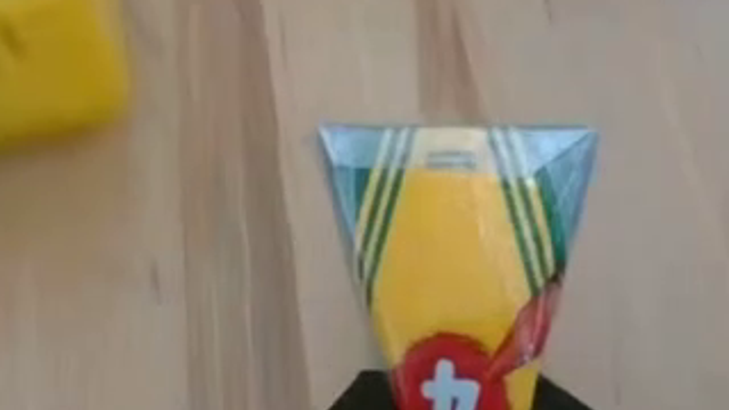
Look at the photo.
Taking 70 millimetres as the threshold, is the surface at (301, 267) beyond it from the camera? yes
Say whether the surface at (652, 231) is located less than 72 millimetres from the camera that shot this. no
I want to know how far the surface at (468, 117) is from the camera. 168 millimetres
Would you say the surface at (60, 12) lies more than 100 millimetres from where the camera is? yes
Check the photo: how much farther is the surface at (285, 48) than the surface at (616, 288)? 30 millimetres
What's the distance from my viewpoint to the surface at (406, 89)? 172 millimetres
